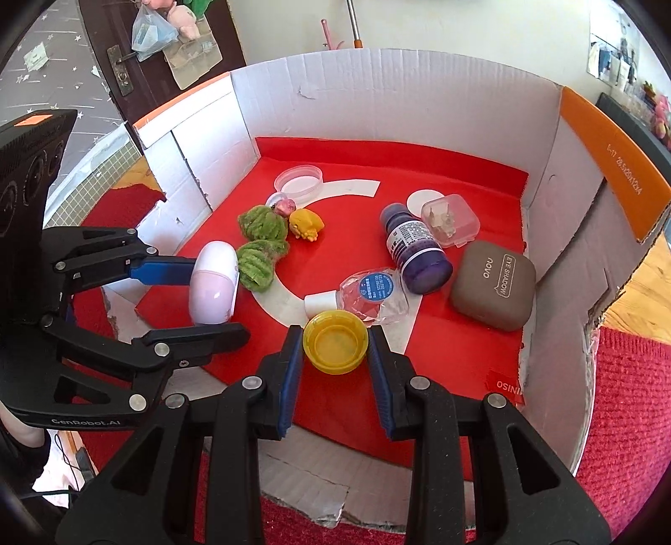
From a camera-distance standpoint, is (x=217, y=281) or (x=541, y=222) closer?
(x=217, y=281)

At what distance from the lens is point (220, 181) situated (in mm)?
220

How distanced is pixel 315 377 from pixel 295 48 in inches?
58.02

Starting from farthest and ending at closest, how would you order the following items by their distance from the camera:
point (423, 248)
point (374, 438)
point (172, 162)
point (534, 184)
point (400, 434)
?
1. point (172, 162)
2. point (534, 184)
3. point (423, 248)
4. point (374, 438)
5. point (400, 434)

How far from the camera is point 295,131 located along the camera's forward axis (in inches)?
8.52

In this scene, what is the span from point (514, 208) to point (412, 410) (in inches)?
6.89

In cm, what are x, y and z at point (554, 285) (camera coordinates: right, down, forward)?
(12.3, 1.0, 10.5)

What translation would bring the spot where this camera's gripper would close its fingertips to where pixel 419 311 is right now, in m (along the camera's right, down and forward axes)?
(0.046, -0.013, 0.005)

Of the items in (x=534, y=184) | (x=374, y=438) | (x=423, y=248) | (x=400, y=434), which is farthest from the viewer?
(x=534, y=184)

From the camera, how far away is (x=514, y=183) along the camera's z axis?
159 mm

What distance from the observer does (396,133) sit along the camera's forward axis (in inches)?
7.16

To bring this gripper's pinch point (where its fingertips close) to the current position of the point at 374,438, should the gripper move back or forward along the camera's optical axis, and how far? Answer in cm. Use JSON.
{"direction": "back", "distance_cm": 3.3}

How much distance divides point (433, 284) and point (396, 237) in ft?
0.109

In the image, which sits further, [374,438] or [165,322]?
[165,322]

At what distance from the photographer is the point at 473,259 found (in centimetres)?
12.7

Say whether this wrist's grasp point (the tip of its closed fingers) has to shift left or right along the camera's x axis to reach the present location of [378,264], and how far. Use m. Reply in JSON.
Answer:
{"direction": "right", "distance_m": 0.027}

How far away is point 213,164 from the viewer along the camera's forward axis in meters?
0.206

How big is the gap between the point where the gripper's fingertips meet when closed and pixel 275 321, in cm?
3.8

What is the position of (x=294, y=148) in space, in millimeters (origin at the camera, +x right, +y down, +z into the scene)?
(-37, -115, 228)

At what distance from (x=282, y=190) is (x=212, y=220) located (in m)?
0.070

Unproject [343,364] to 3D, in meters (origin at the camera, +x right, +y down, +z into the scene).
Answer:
(0.005, 0.044, 0.112)

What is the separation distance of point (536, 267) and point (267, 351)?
17.3 cm

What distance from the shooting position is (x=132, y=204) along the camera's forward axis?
289mm

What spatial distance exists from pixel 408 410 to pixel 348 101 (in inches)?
8.15

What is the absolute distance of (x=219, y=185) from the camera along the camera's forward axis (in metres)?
0.221

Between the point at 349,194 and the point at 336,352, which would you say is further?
the point at 349,194

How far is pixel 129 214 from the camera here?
27.4 cm
